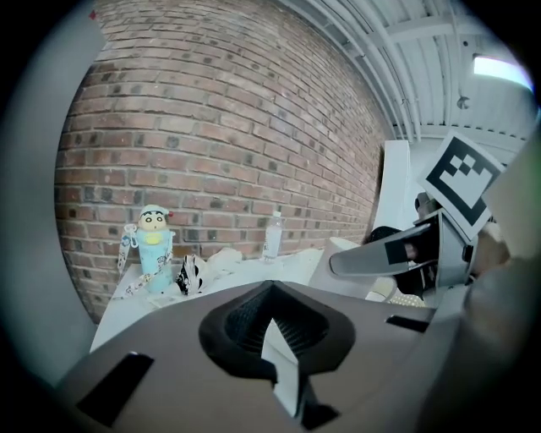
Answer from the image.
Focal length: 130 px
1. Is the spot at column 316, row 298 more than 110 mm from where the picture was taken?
No
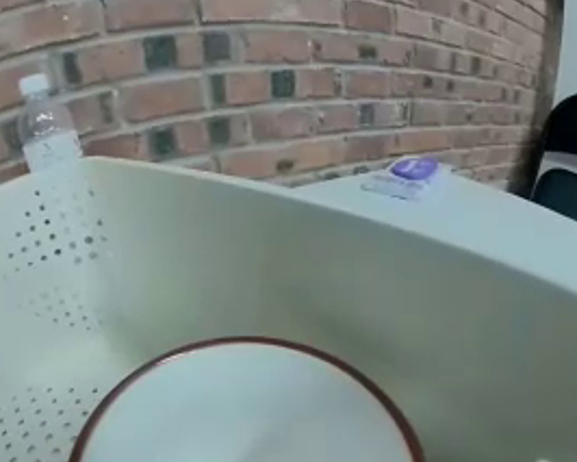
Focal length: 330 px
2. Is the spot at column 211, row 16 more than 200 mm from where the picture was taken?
Yes
